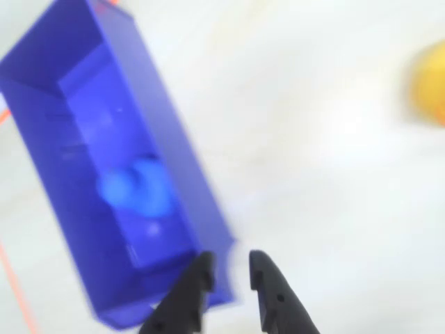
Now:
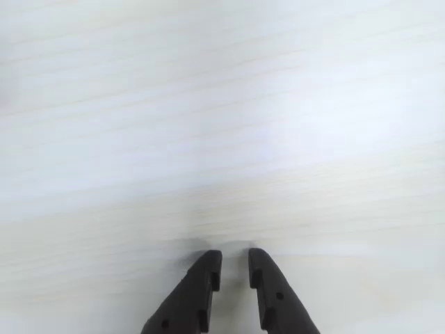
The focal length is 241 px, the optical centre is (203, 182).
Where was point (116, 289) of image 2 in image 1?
out of view
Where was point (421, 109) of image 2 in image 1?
out of view
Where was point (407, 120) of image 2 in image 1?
out of view
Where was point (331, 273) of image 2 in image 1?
out of view
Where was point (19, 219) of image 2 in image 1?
out of view
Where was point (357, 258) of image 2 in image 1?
out of view
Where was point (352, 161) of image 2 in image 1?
out of view
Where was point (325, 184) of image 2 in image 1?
out of view
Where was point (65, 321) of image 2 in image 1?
out of view
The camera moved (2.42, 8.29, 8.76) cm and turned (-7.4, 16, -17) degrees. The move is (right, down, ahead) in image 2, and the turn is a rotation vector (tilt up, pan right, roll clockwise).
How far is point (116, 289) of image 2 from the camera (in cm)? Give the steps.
Match in image 1: out of view, so can't triangulate
Depth ≈ 13.3 cm
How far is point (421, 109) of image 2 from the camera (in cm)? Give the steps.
Match in image 1: out of view, so can't triangulate
Depth ≈ 12.1 cm
